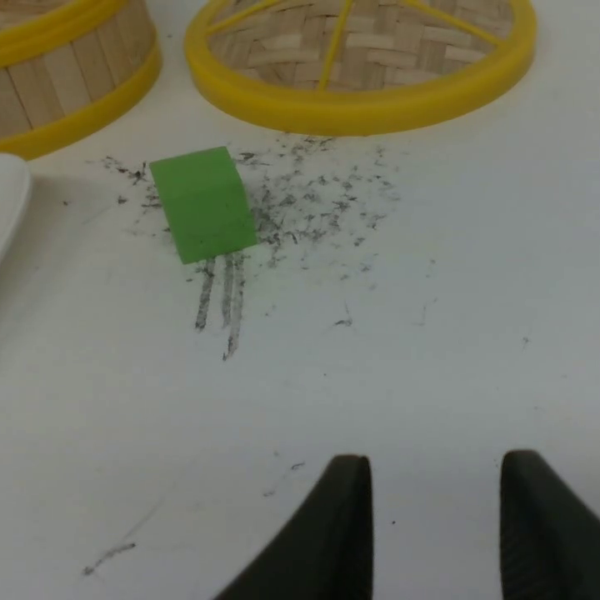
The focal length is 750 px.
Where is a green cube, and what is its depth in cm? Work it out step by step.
Location: (198, 180)
Edges: (189, 154), (221, 254)
Apparent size = √((221 - 189)² + (254 - 154)²) = 105 px
Actual size ≈ 4.6 cm
Depth = focal length · actual size / apparent size = 750 · 4.6 / 105 = 32.9 cm
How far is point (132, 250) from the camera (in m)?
0.349
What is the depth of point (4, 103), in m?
0.390
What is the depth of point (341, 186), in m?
0.380
